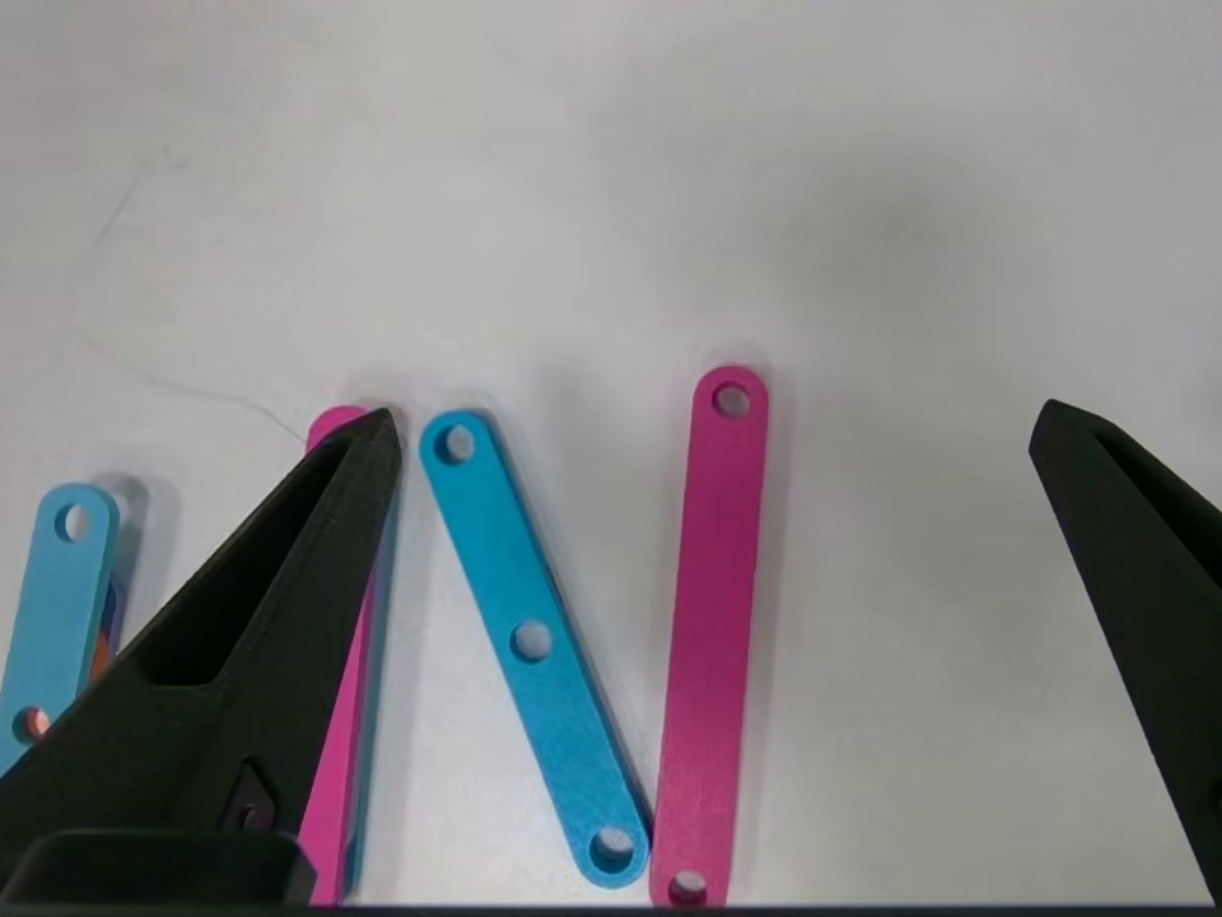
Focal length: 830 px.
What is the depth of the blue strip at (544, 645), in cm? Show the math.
True span: about 1.8 cm
Edges: (501, 662), (574, 634)
Apparent span = sqrt((574 - 501)^2 + (662 - 634)^2) = 78 px
Distance = focal length * true span / apparent span = 830 * 1.8 / 78 = 19.2 cm
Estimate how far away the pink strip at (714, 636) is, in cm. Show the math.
True span: about 1.7 cm
Edges: (672, 633), (749, 640)
Apparent span = sqrt((749 - 672)^2 + (640 - 633)^2) = 77 px
Distance = focal length * true span / apparent span = 830 * 1.7 / 77 = 18.3 cm
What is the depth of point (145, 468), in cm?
21.5
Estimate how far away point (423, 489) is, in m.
0.207
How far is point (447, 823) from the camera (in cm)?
19.7
